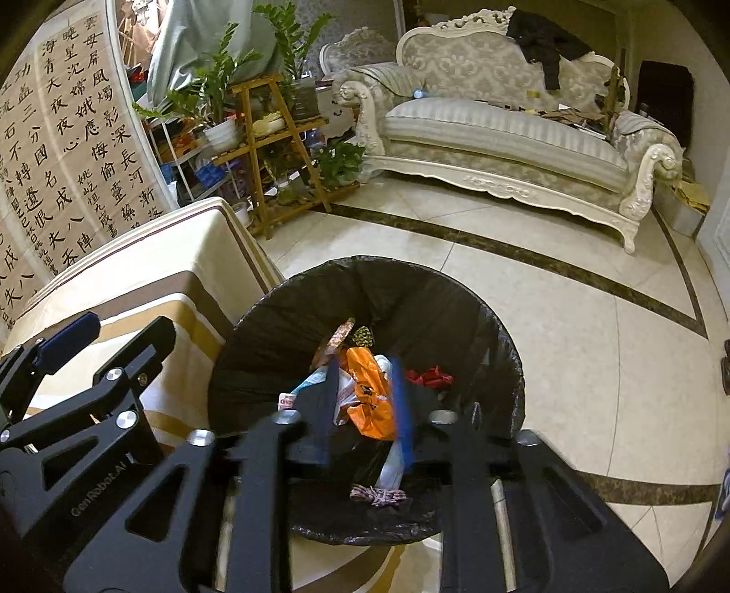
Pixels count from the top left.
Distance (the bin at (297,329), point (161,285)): 16.1 cm
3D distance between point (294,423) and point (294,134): 127.1 cm
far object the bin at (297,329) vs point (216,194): point (216,194)
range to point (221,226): 30.0 cm
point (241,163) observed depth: 132.1 cm
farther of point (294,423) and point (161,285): point (161,285)
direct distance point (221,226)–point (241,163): 131.3 cm
